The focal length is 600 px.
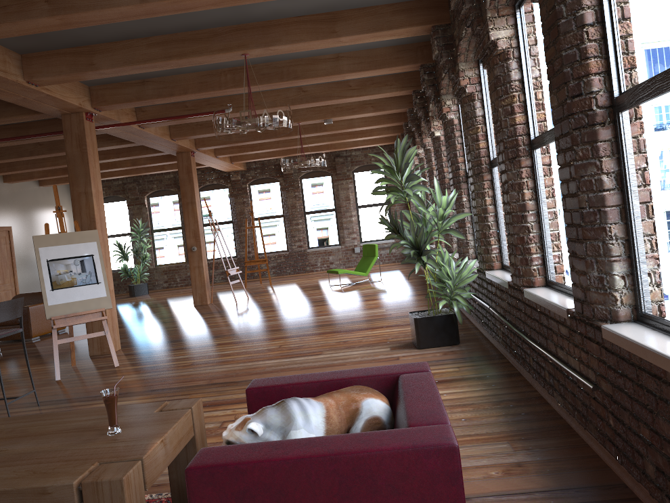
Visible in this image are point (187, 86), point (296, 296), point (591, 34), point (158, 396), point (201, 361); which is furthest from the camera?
point (296, 296)

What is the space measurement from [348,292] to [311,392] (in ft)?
27.8

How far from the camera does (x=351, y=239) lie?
54.6ft

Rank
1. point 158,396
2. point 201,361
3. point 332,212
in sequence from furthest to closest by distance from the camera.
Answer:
1. point 332,212
2. point 201,361
3. point 158,396

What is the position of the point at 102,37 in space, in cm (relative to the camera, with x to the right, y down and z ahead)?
(-228, -210, 582)

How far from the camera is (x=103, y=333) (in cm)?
683

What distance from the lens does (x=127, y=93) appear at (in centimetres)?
748

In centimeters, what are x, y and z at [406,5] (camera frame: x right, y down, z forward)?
(70, -241, 576)

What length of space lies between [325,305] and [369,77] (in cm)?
368

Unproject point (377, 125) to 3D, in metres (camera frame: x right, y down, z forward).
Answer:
(0.84, -2.47, 11.64)

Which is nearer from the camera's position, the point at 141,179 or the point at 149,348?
the point at 149,348

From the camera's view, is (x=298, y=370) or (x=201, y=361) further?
(x=201, y=361)

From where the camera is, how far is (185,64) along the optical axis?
6137mm

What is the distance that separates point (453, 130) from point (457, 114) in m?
0.20

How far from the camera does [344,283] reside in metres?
13.0

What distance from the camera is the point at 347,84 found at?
8738mm

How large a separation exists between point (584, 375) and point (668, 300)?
82 centimetres

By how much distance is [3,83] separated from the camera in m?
5.94

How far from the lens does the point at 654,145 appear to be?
2426 mm

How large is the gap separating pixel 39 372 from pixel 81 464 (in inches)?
215

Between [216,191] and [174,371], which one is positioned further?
[216,191]

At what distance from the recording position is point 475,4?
14.1 ft

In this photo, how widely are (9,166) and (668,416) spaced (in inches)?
507
